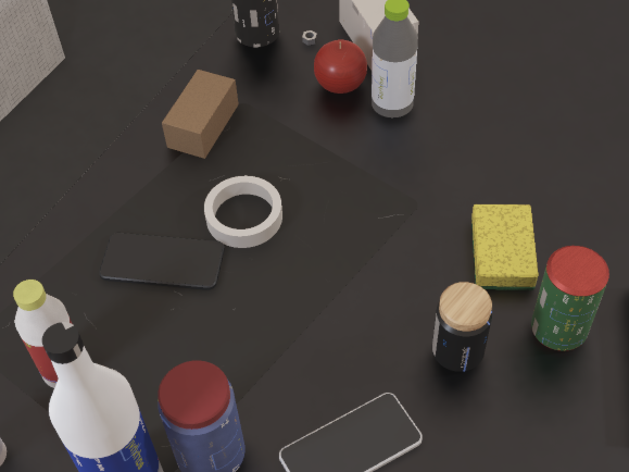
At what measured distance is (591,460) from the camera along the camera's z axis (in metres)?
1.043

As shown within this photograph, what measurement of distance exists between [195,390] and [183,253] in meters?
0.299

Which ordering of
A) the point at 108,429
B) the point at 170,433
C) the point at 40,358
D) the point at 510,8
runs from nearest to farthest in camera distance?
1. the point at 108,429
2. the point at 170,433
3. the point at 40,358
4. the point at 510,8

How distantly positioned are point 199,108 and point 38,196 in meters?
1.231

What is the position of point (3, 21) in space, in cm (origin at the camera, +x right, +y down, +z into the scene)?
(-76.2, -52.6, 243.7)

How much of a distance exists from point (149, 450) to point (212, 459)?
0.065m

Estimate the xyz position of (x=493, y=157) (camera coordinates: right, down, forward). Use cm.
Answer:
(23.8, -10.4, 130.4)

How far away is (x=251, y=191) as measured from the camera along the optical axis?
1.274 meters

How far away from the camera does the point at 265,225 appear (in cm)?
121.7

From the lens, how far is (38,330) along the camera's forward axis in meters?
1.023

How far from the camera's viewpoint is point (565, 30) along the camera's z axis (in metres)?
1.446

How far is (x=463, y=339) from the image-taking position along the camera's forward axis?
105.1cm

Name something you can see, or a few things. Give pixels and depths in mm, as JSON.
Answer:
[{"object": "jar", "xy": [254, 3], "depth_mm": 1374}]

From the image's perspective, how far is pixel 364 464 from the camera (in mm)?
1040

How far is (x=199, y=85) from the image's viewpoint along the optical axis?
4.370 feet

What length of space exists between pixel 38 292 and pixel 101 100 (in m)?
1.680

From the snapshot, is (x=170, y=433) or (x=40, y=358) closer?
(x=170, y=433)

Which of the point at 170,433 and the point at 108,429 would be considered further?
the point at 170,433
